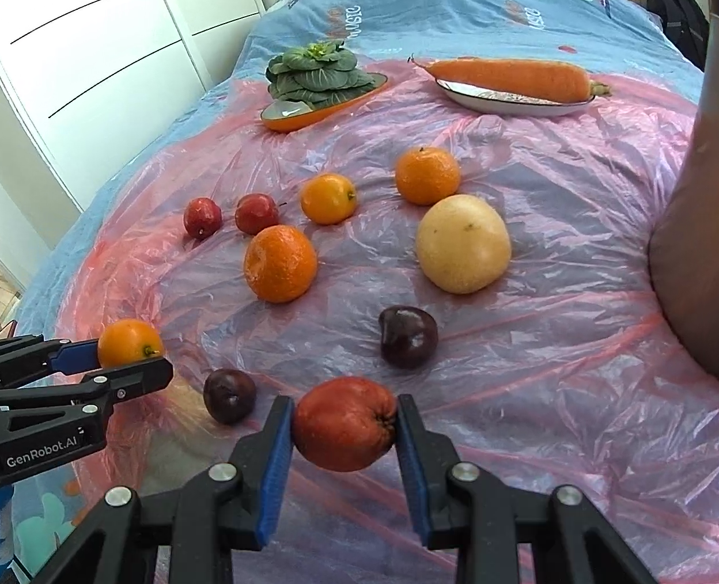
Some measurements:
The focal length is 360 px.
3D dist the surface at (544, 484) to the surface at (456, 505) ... 2.6 inches.
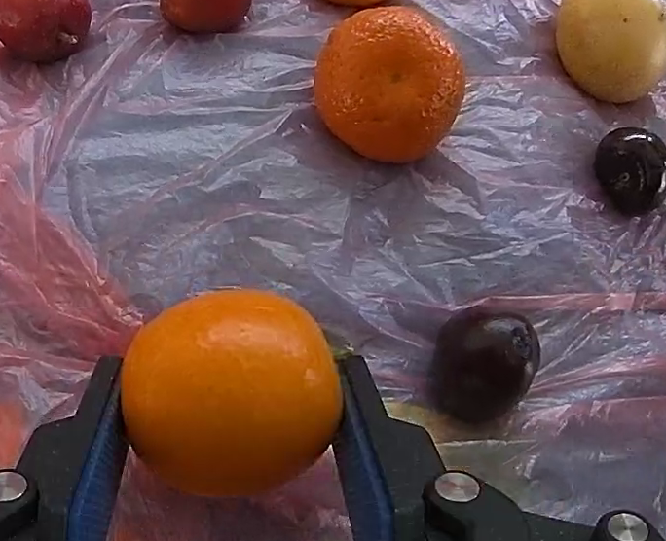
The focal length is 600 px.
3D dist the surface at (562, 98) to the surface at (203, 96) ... 5.0 inches.
